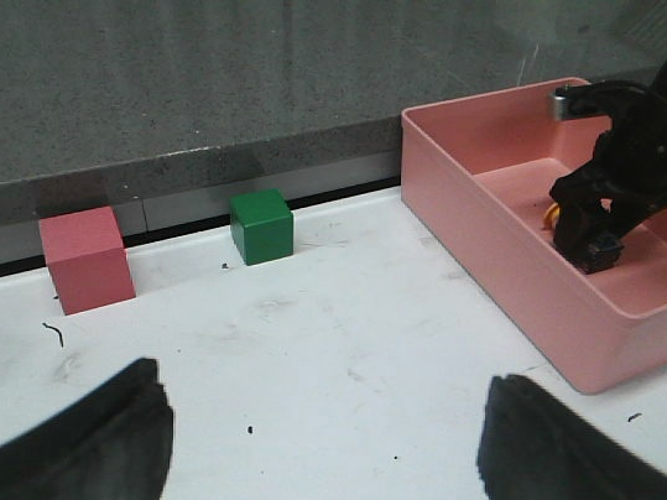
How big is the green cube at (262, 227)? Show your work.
Actual size ≈ 6.5 cm
Endpoints: (256, 192), (269, 260)
Size in pixels = √((269 − 256)² + (260 − 192)²) = 69 px
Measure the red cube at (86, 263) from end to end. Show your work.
Actual size ≈ 8.0 cm
Endpoints: (74, 213), (98, 306)
Size in pixels = √((98 − 74)² + (306 − 213)²) = 96 px
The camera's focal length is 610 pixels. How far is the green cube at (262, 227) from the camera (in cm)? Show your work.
Depth = focal length × actual size / size in pixels = 610 × 6.5 / 69 = 57.5 cm
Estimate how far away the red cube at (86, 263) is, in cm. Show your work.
Depth = focal length × actual size / size in pixels = 610 × 8.0 / 96 = 50.8 cm
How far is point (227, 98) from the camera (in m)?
0.62
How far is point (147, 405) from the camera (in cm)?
10.1
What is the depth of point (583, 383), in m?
0.47
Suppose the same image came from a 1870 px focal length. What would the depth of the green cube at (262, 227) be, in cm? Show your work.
Depth = focal length × actual size / size in pixels = 1870 × 6.5 / 69 = 176.2 cm
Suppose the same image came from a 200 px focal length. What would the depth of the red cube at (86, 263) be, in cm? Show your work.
Depth = focal length × actual size / size in pixels = 200 × 8.0 / 96 = 16.7 cm
